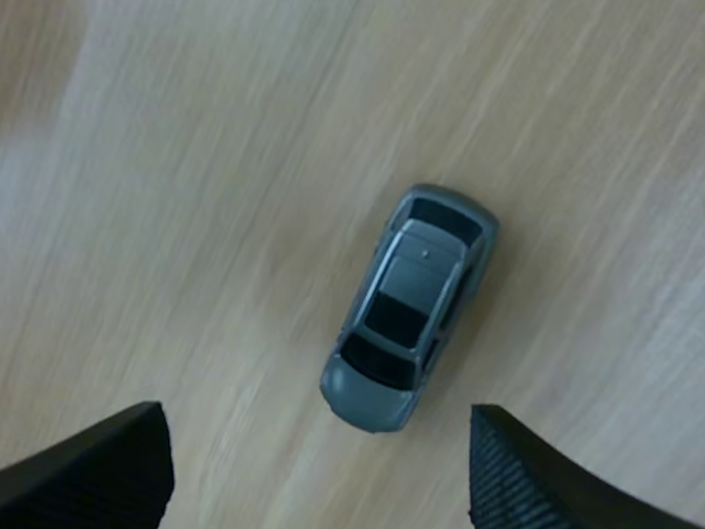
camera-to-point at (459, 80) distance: 14.0 centimeters
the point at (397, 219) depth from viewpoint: 13.5 centimeters
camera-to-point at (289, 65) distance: 14.9 centimeters
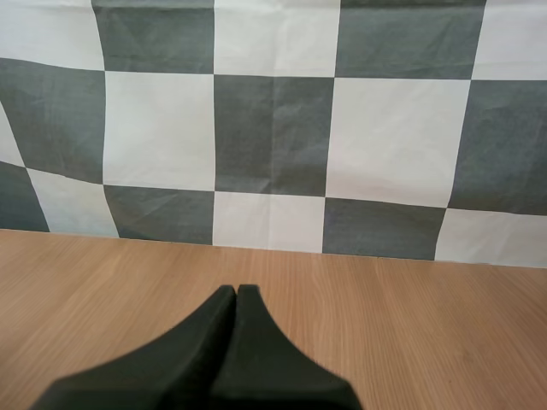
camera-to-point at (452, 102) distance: 39.7 centimeters
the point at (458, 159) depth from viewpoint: 41.5 centimeters
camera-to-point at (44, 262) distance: 42.7 centimeters
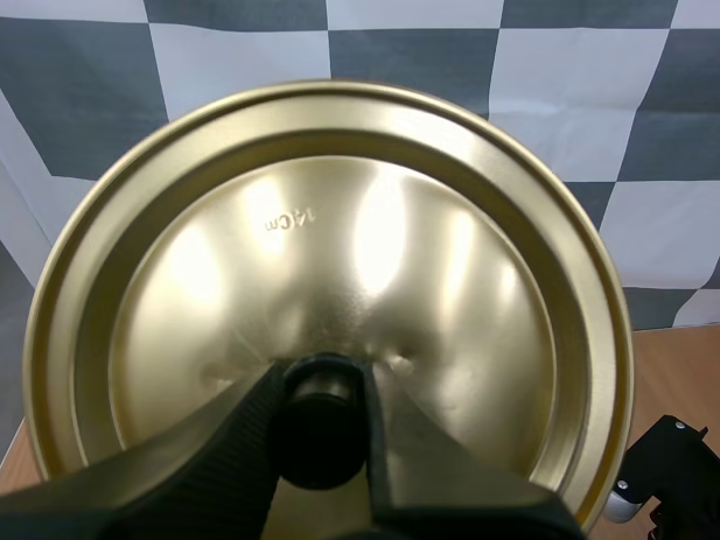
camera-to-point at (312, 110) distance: 15.3 centimeters
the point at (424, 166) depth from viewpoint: 15.6 centimeters
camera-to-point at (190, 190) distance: 15.7 centimeters
